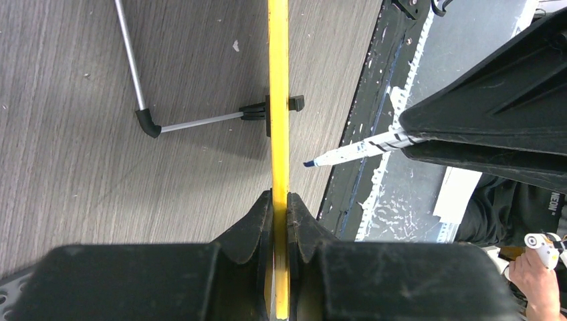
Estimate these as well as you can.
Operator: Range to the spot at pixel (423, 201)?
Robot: Roughly 0.62 metres
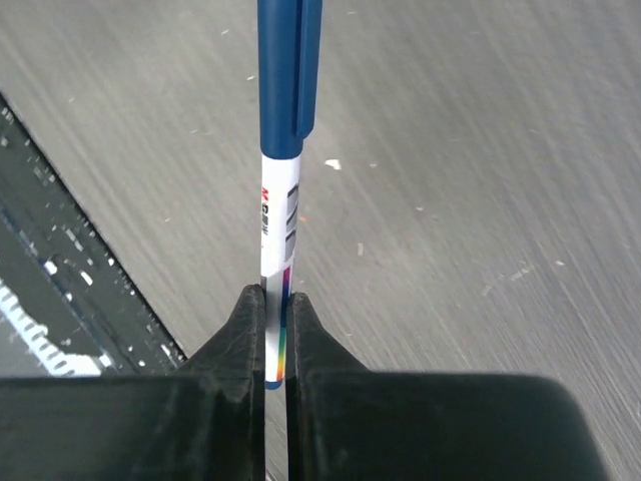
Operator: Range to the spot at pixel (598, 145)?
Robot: Roughly 0.29 metres
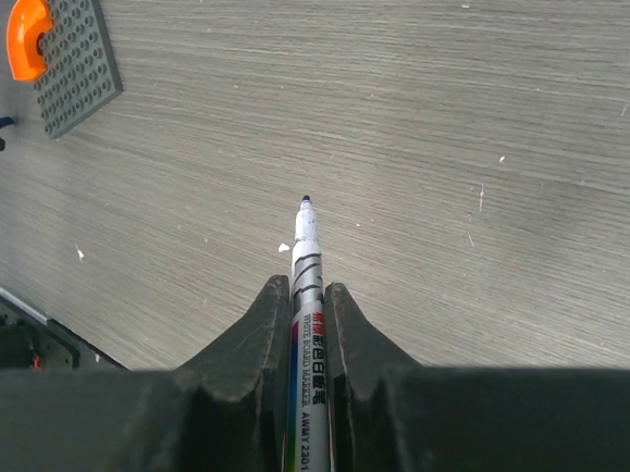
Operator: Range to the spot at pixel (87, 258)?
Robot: Roughly 0.51 metres
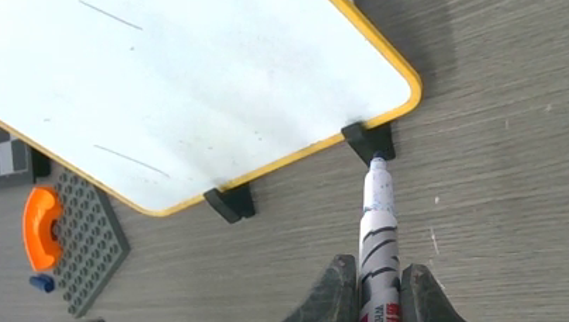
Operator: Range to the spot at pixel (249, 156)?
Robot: Roughly 0.43 metres
